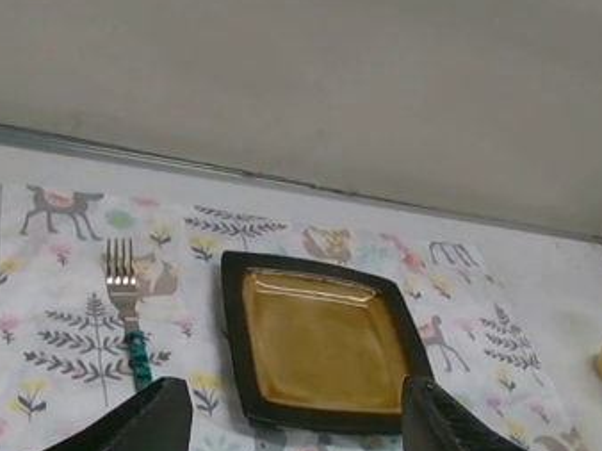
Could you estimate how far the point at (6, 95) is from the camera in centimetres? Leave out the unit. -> 73.1
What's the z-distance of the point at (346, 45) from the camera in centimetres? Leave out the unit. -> 78.4
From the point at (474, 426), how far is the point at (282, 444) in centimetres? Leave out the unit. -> 46.8
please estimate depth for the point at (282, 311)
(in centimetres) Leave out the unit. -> 66.4
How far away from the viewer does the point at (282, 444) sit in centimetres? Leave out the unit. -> 54.9
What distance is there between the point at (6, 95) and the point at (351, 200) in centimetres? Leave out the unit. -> 40.5
